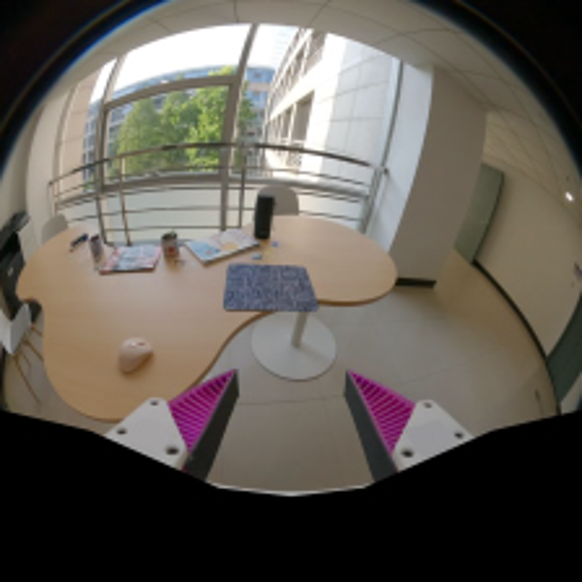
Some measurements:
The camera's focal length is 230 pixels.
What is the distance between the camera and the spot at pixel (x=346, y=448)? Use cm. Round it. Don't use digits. Ninety-nine centimetres.
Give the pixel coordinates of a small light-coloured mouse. (x=136, y=354)
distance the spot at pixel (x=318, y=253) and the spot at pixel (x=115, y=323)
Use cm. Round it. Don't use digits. Eighty-seven centimetres.
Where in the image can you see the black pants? Black pants not found.
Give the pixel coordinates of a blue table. Can't see any blue table.
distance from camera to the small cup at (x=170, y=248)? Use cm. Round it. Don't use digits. Eighty-one centimetres.
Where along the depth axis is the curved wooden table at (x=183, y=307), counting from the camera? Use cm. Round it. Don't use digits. Sixty-four centimetres.
